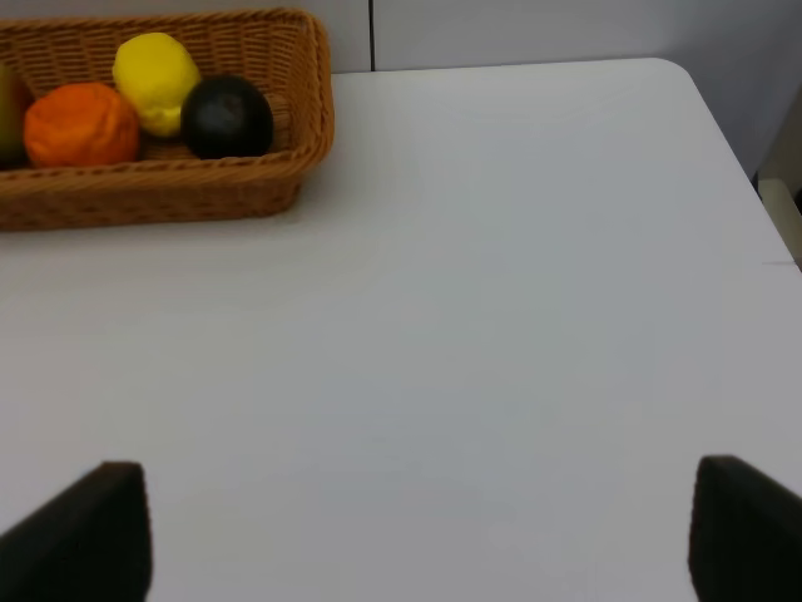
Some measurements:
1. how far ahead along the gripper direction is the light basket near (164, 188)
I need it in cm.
approximately 36.8 cm
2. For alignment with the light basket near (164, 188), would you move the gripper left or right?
left
